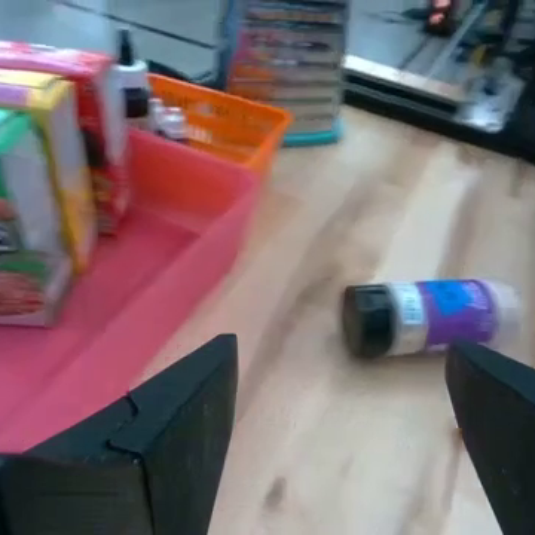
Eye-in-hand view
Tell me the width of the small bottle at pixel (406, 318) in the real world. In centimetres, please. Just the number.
4.3
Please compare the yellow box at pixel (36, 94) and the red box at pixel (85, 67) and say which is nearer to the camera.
yellow box
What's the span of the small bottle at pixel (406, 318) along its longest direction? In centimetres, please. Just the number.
11.5
